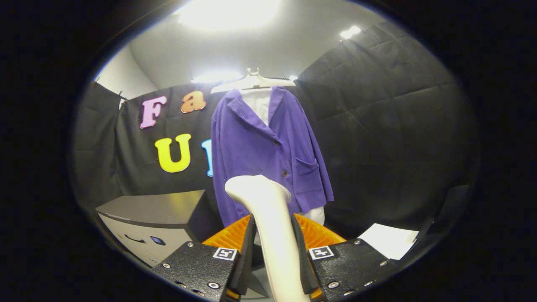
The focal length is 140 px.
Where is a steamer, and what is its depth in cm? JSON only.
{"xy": [268, 226], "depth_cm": 11.2}
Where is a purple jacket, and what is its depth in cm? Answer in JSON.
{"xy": [260, 155], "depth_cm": 46.0}
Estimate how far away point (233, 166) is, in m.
0.439
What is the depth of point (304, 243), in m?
0.082
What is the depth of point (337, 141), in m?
0.874
